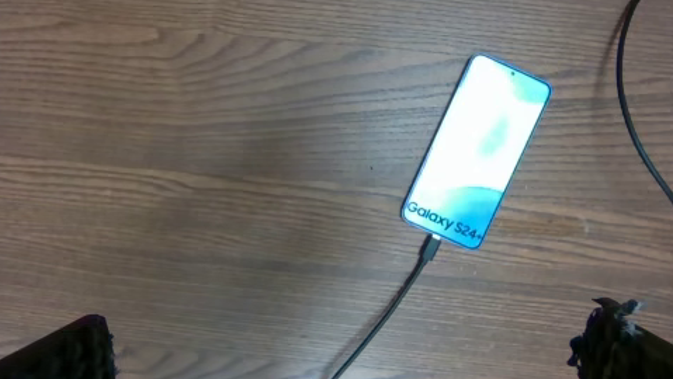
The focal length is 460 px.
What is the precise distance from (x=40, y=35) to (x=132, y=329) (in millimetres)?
271

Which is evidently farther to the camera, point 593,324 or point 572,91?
point 572,91

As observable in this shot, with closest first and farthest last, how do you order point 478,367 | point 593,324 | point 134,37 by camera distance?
point 593,324, point 134,37, point 478,367

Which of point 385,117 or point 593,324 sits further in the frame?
point 385,117

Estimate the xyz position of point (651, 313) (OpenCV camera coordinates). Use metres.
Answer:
(0.284, 0.112, 0.413)

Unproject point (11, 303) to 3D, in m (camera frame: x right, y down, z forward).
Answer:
(-0.292, 0.103, 0.408)

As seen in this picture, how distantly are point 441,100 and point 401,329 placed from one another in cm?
20.6

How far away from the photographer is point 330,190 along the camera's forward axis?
0.402 m

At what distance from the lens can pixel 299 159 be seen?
399 mm

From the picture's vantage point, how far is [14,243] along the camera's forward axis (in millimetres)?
403

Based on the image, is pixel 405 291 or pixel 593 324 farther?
pixel 405 291

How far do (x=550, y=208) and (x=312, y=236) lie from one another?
0.212 m

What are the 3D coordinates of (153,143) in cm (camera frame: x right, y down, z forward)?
(-16.0, -4.0, 39.7)

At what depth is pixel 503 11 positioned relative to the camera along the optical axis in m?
0.391

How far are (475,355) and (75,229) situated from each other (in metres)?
0.376

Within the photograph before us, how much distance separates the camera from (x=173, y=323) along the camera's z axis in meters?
0.410

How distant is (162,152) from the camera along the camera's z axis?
1.306 ft

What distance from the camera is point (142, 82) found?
1.290 ft

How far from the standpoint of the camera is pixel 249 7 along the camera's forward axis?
1.278ft

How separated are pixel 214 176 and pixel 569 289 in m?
0.332

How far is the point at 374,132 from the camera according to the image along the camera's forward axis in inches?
15.68

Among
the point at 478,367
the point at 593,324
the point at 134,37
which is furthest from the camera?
the point at 478,367

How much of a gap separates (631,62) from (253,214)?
35.7 centimetres
